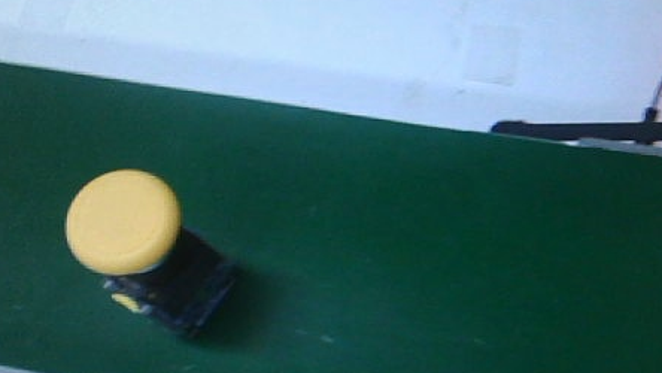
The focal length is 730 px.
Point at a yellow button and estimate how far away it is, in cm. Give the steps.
Pixel: (123, 223)
Edges: (66, 222), (179, 222)
Apparent span = 179 - 66 = 113 px
Real span: about 3.7 cm
Depth = focal length * real span / apparent span = 730 * 3.7 / 113 = 23.9 cm
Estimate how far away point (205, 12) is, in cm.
45.6
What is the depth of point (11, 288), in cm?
31.8
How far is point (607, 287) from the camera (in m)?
0.30
